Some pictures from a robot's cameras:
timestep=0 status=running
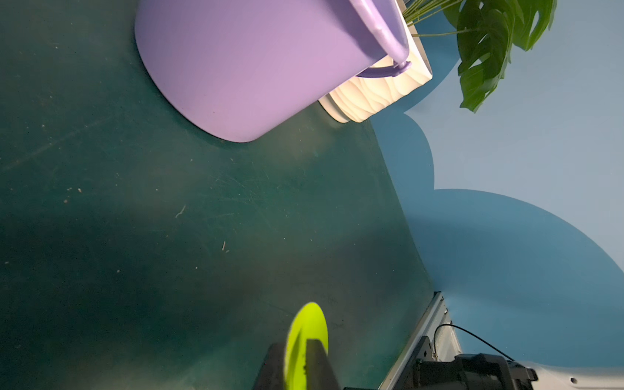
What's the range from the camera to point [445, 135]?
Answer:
about 59.5 centimeters
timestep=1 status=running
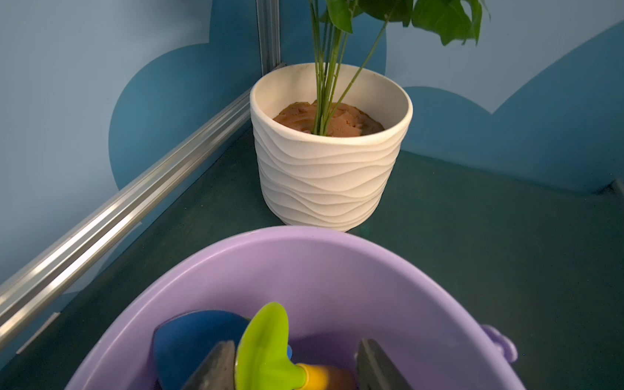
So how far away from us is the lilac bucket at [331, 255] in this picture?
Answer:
about 16.2 centimeters
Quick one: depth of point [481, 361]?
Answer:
about 13.1 centimeters
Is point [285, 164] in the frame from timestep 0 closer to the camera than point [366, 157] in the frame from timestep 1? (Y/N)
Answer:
N
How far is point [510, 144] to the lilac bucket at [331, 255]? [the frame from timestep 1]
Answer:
about 48.6 centimeters
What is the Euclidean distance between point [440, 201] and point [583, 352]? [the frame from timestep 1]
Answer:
about 22.4 centimeters
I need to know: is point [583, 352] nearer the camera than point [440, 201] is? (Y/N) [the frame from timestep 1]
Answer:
Y
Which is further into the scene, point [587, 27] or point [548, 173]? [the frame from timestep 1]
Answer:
point [548, 173]
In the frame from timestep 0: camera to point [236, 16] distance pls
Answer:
about 15.0 centimeters
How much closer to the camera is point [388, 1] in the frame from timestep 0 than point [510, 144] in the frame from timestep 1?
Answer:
24.0 centimeters
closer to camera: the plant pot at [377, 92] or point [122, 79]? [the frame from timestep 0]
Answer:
point [122, 79]
